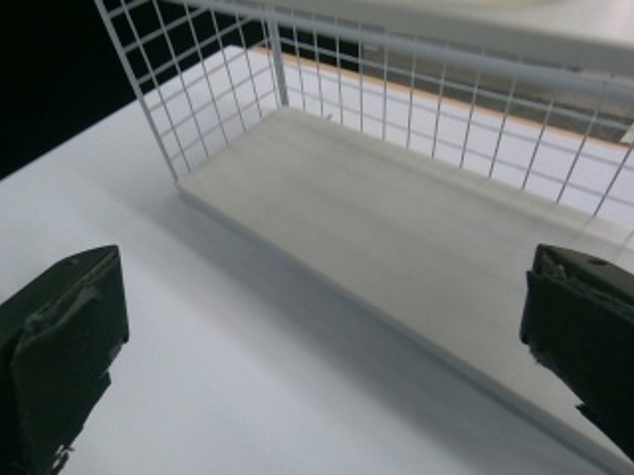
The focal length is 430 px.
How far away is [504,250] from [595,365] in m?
0.24

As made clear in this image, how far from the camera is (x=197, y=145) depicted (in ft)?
1.48

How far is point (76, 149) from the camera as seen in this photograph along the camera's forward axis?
480 mm

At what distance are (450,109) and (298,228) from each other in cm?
21.5

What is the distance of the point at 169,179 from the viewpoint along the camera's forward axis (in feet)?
1.39

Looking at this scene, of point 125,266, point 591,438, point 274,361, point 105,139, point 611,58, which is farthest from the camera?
point 105,139

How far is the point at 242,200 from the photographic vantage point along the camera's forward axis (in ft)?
1.21

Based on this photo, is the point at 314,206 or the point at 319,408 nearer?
the point at 319,408

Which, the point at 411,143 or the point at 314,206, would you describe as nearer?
the point at 314,206

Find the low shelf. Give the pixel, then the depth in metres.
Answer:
(422, 238), 0.320 metres

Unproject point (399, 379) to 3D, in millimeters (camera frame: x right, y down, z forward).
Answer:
(50, 87, 268)

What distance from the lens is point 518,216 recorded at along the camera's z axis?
0.32 metres

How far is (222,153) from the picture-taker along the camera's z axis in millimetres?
417

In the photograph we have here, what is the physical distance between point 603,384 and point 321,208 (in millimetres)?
283

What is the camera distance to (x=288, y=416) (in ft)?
0.85

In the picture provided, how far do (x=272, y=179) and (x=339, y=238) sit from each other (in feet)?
0.31

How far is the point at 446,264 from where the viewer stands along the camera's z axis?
303 mm

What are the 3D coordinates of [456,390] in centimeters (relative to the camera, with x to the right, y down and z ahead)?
(8.2, 9.1, 26.0)
